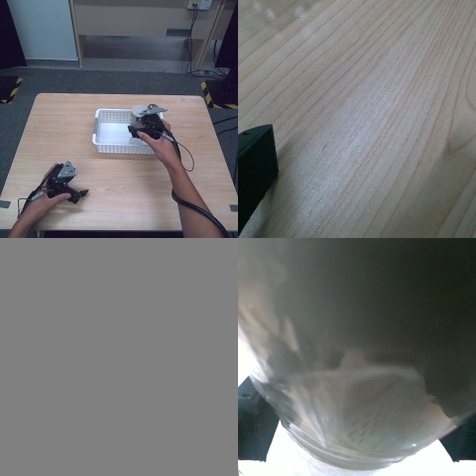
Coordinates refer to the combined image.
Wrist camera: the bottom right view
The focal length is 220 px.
- Verify: the point at (437, 455) has smaller depth from the camera than the point at (241, 446).
- No
- What's the depth to the point at (467, 449)?
- 8.1 centimeters
- Next, the distance between the point at (288, 447) and the point at (437, 455).
- 12.2 centimeters
- camera to the point at (288, 447) distance pls
- 17.3 centimeters
- What's the range from the camera to the point at (436, 458)?
- 18.2 centimeters
- Estimate depth: the point at (268, 433).
- 7.8 centimeters
- Distance, the point at (436, 458) to the point at (467, 449)?
- 11.5 centimeters
- Depth of the point at (269, 435) from the viewer?
- 7.9 centimeters
